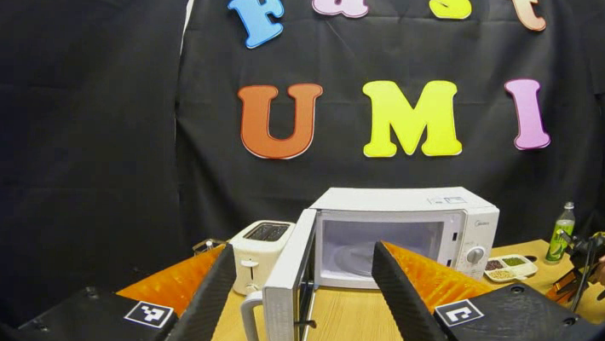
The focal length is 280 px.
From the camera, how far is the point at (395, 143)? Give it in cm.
Estimated at 86.5 centimetres.

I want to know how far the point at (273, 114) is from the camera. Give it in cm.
It's about 94.0 centimetres away.

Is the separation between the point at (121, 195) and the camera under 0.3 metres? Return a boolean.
False

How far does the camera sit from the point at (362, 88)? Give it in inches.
It's about 34.6 inches away.

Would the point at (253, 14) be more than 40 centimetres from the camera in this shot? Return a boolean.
True

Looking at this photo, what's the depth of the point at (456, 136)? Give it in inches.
That's 31.7 inches.

